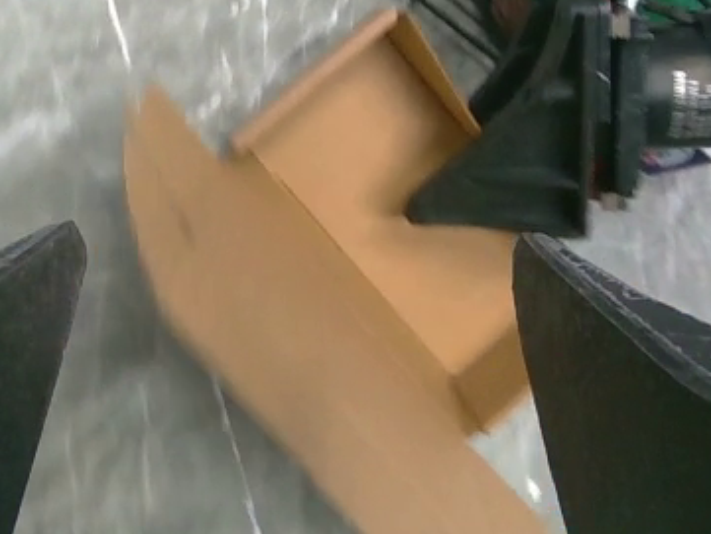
Estimate the left/right move needed to align the gripper with the plain brown cardboard box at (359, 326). Answer in cm.
2.0 cm right.
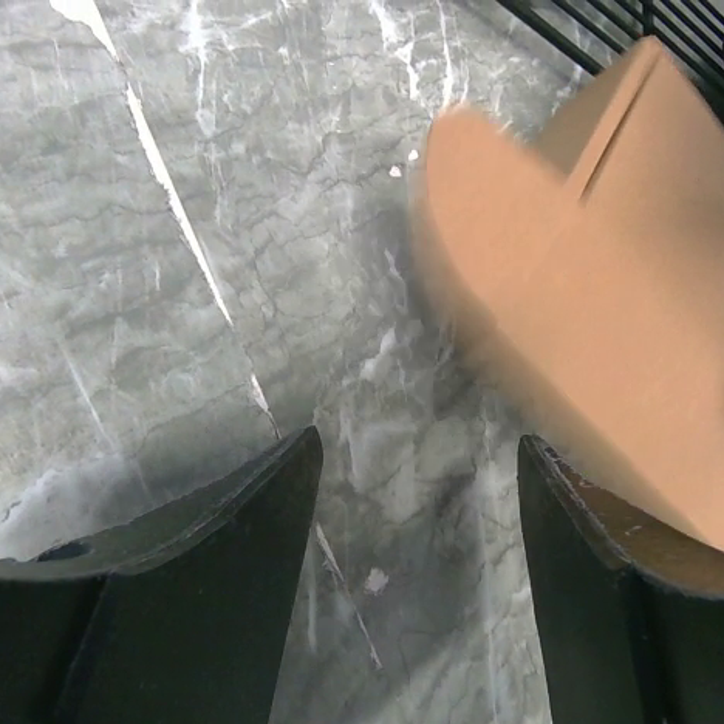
Estimate the left/right move needed to align the gripper with the brown cardboard paper box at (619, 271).
A) 5.1 cm left
B) 5.1 cm right
B) 5.1 cm right
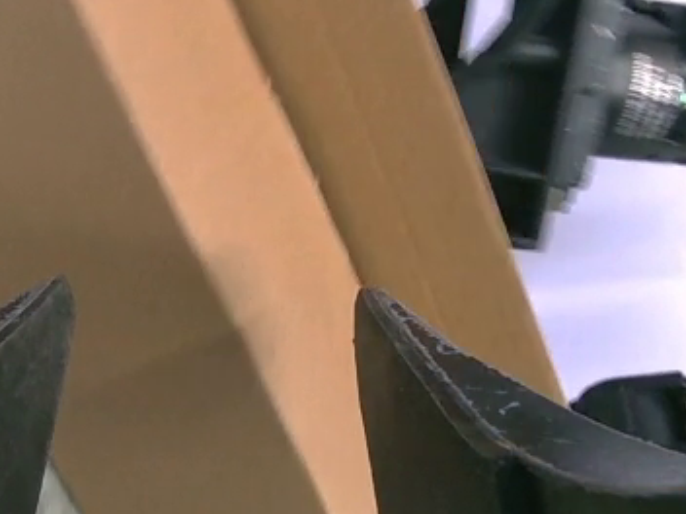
Estimate the left/right move needed to align the gripper with the brown cardboard paper box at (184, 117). Answer in cm.
0.7 cm left.
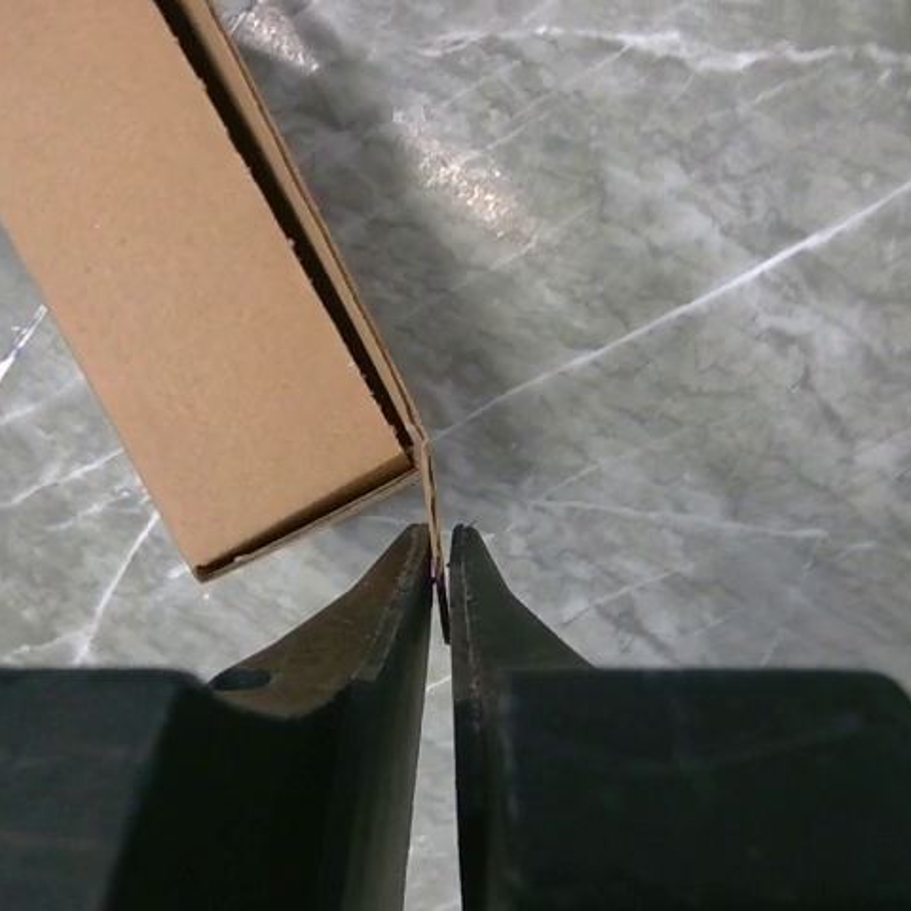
Estimate the left/right move needed to align the gripper with the plain brown cardboard box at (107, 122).
A) 6.8 cm left
B) 6.8 cm right
A) 6.8 cm left
